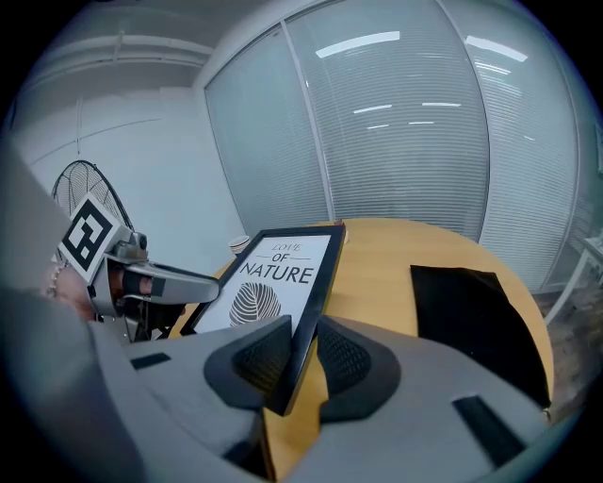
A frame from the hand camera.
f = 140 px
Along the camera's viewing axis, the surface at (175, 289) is 0.111 metres out.
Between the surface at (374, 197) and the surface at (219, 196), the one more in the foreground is the surface at (374, 197).
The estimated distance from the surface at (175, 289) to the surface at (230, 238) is 1.583 metres.
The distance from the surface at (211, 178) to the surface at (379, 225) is 1.643 metres.
